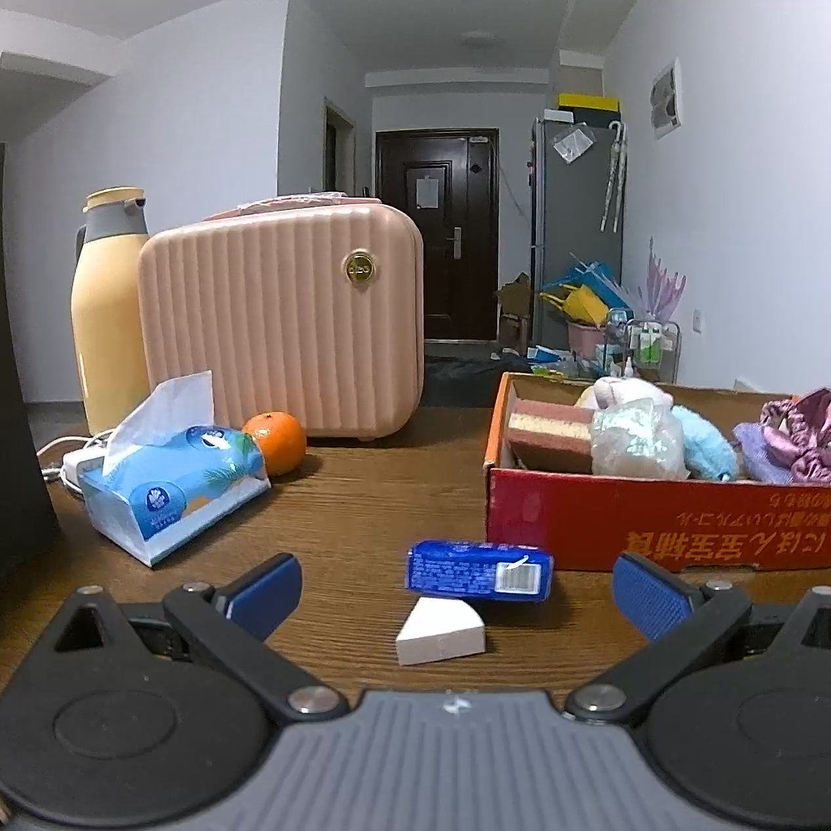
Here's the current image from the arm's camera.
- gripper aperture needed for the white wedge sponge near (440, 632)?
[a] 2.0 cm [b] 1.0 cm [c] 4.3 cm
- [c]
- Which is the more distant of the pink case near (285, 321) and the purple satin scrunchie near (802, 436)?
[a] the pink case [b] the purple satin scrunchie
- [a]
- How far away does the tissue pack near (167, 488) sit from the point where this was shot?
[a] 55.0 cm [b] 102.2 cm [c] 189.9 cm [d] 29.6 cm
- [d]
